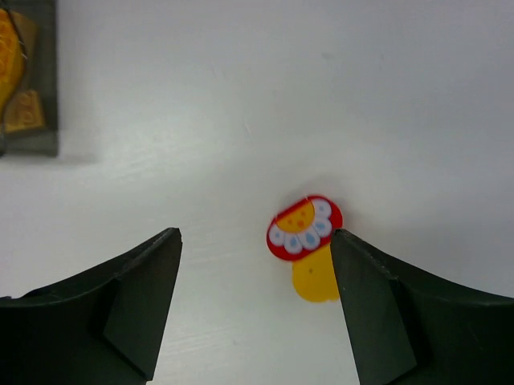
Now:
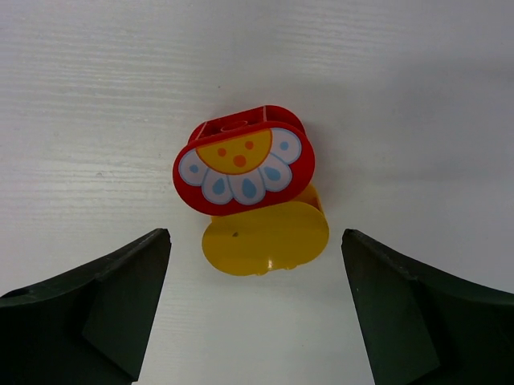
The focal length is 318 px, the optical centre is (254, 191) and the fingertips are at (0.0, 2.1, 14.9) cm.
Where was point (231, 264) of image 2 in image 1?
[313, 294]
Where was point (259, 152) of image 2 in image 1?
[309, 216]
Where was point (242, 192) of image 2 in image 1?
[307, 241]
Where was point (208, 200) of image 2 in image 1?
[289, 252]
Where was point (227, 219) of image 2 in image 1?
[302, 262]
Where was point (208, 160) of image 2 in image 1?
[283, 228]
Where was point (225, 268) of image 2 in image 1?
[308, 297]
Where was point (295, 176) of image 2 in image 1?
[333, 224]
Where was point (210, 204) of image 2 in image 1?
[291, 255]
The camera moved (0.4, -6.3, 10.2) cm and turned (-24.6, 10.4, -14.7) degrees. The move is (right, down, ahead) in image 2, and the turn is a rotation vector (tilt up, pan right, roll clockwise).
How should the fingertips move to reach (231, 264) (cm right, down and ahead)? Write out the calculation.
Match in image 1: (313, 294)
Lens distortion: small
Corrected for the turn = (313, 294) rotated by (24.6, -10.4, 14.7) degrees = (244, 158)
Shift in y = 158 - 264 = -106 px
Pixels from centre = 158 - 191 = -33 px
Depth = (focal length * move down - pixels from centre * move ahead) / shift = (318 * (-6.3) - (-33) * 10.2) / (-106) = (-2003.4 - (-336.6)) / (-106) = -1666.8 / (-106) = 15.7 cm
Right of the camera = (x - centre x) * depth / focal length = (231 - 254) * 15.7 / 318 = -1.1 cm
Down from the camera = (y - centre y) * depth / focal length = (264 - 191) * 15.7 / 318 = 3.6 cm
Offset = (right, down, depth) - fingertips = (-1.1, 3.6, 15.7) - (0.0, 2.1, 14.9) = (-1.1, 1.5, 0.8) cm
Would closing now pinch that exact spot? maybe
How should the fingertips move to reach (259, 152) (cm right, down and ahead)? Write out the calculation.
Match in image 1: (309, 216)
Lens distortion: small
Corrected for the turn = (309, 216) rotated by (24.6, -10.4, 14.7) degrees = (262, 83)
Shift in y = 83 - 152 = -69 px
Pixels from centre = 83 - 191 = -108 px
Depth = (focal length * move down - pixels from centre * move ahead) / shift = (318 * (-6.3) - (-108) * 10.2) / (-69) = (-2003.4 - (-1101.6)) / (-69) = -901.8 / (-69) = 13.1 cm
Right of the camera = (x - centre x) * depth / focal length = (259 - 254) * 13.1 / 318 = 0.2 cm
Down from the camera = (y - centre y) * depth / focal length = (152 - 191) * 13.1 / 318 = -1.6 cm
Offset = (right, down, depth) - fingertips = (0.2, -1.6, 13.1) - (0.0, 2.1, 14.9) = (0.2, -3.7, -1.8) cm
Would closing now pinch that exact spot? no
